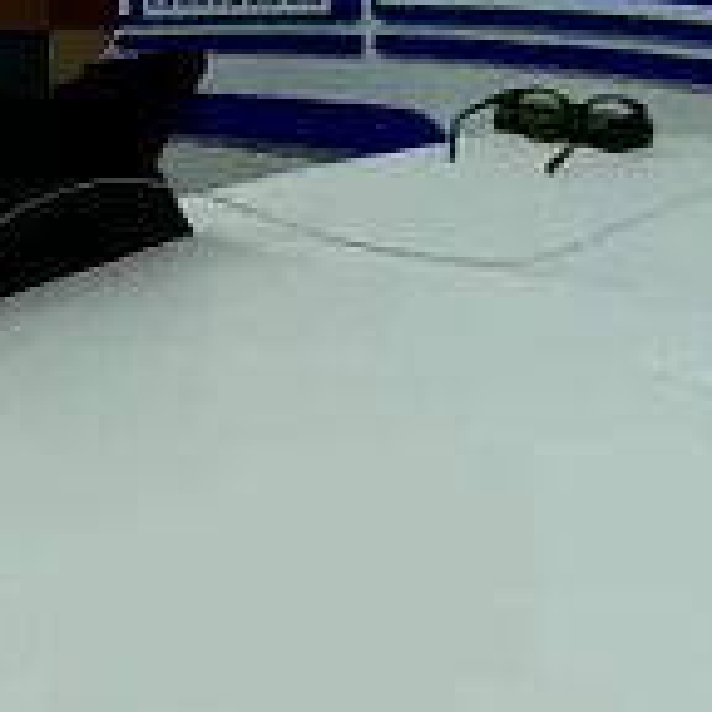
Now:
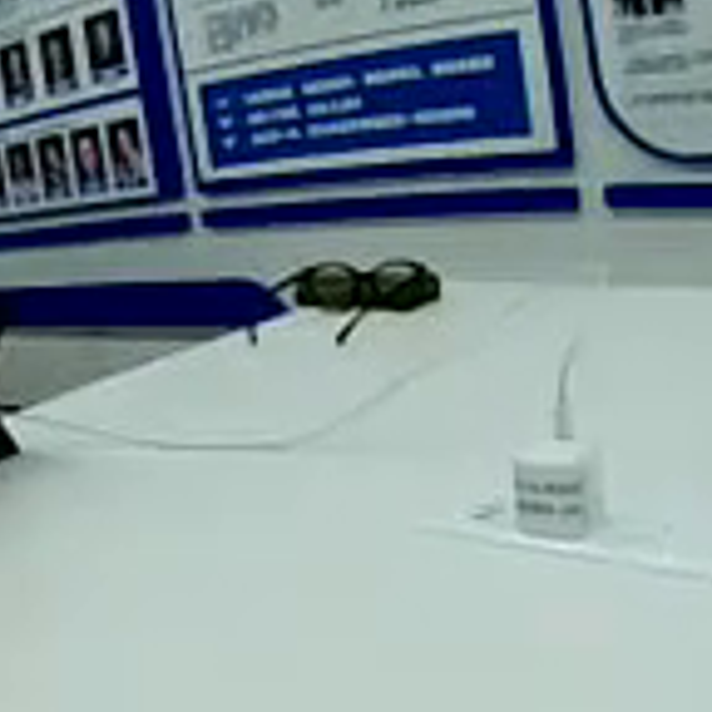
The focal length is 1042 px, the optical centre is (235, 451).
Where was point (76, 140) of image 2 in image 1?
out of view
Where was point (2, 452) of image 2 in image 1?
[173, 232]
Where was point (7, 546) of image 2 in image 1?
[173, 332]
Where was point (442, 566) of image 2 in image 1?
[711, 428]
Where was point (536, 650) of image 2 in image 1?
out of view
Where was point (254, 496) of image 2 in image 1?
[475, 315]
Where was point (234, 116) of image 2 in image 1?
out of view
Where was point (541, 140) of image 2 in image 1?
out of view
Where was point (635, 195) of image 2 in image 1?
out of view
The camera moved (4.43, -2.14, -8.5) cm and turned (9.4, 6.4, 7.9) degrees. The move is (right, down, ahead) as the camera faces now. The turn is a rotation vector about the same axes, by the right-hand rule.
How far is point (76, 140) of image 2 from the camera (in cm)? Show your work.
Match in image 1: out of view, so can't triangulate
Depth: about 331.4 cm
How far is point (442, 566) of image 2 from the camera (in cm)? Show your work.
Match in image 1: (711, 428)
Lens distortion: too large to triangulate
Depth: about 46.0 cm
